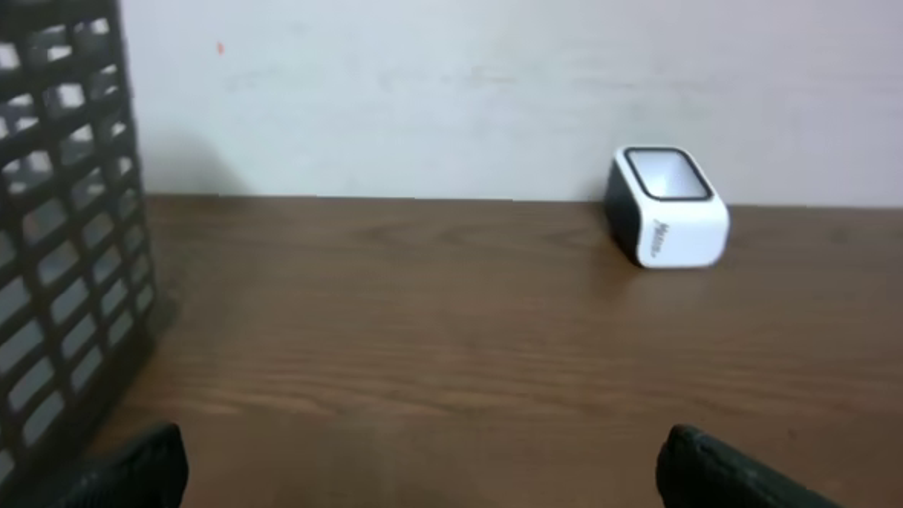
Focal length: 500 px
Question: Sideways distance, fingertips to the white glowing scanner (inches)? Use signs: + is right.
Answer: 8.9

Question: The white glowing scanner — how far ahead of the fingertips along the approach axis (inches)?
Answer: 14.4

